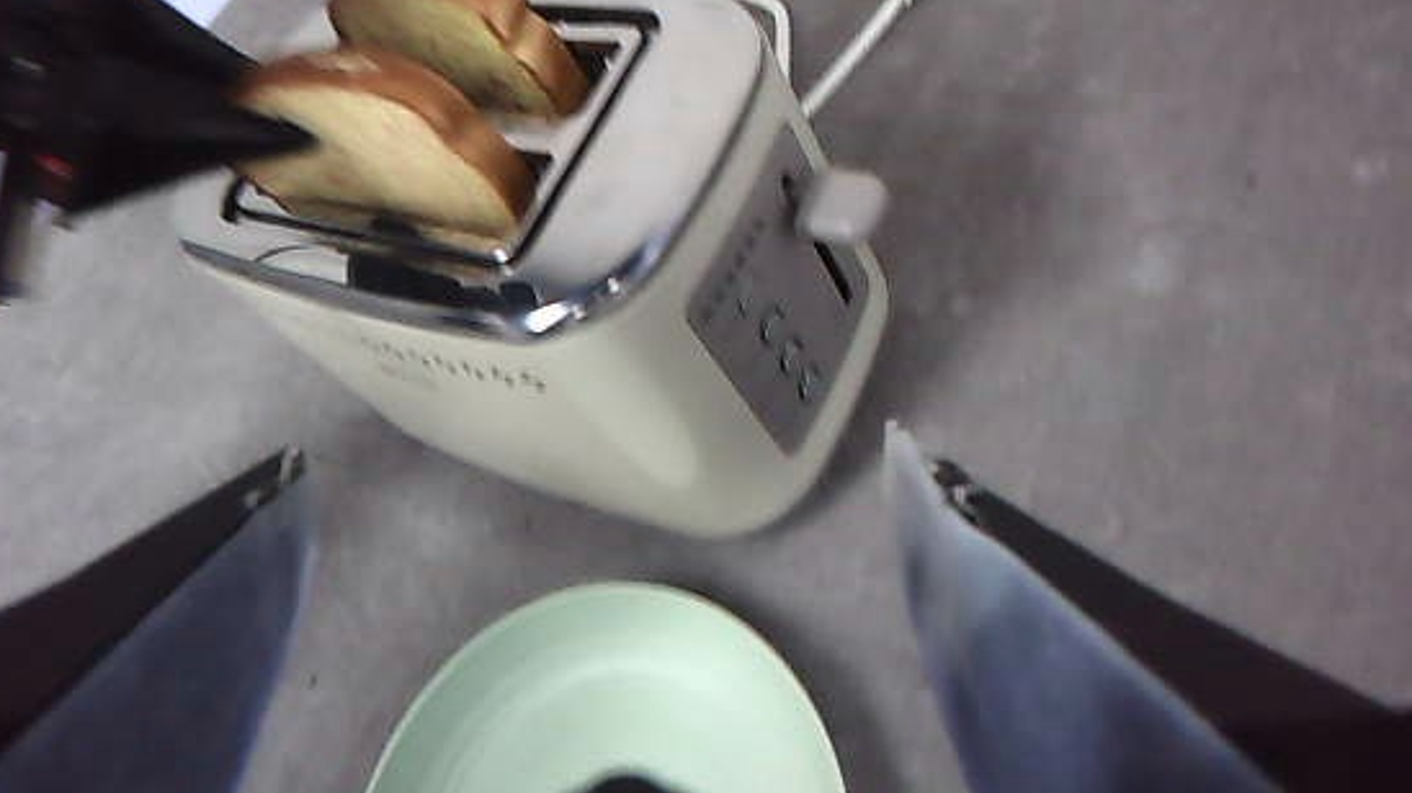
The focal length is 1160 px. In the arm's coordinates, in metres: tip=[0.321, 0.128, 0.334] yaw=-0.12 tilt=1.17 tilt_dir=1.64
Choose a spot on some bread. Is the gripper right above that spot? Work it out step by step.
Bread: pixel (395, 142)
Spot straight below the gripper: below the picture
Gap right in the picture ≈ -0.119 m
Gap up in the picture ≈ 0.215 m
Picture right, in the arm's axes = (cos(yaw), sin(yaw)) = (cos(-0.12), sin(-0.12)) = (0.993, -0.120)
Picture up, in the arm's axes = (-sin(yaw), cos(yaw)) = (0.120, 0.993)
Move = gap right × picture right + gap up × picture up = -0.119 × (0.993, -0.120) + 0.215 × (0.120, 0.993) = (-0.092, 0.228) m
Goal = tip + move = (0.321, 0.128) + (-0.092, 0.228) = (0.229, 0.356) m
Length of the move = √((-0.092)² + 0.228²) = 0.246 m
Lined up (within 0.02 m)? 0.246 ≥ 0.02, so no
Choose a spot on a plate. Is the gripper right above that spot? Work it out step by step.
Plate: pixel (539, 724)
Spot straight below the gripper: below the picture
Gap right in the picture ≈ -0.159 m
Gap up in the picture ≈ 0.107 m
Picture right, in the arm's axes = (cos(yaw), sin(yaw)) = (cos(-0.12), sin(-0.12)) = (0.993, -0.120)
Picture up, in the arm's axes = (-sin(yaw), cos(yaw)) = (0.120, 0.993)
Move = gap right × picture right + gap up × picture up = -0.159 × (0.993, -0.120) + 0.107 × (0.120, 0.993) = (-0.145, 0.125) m
Goal = tip + move = (0.321, 0.128) + (-0.145, 0.125) = (0.176, 0.253) m
Length of the move = √((-0.145)² + 0.125²) = 0.191 m
Lined up (within 0.02 m)? 0.191 ≥ 0.02, so no
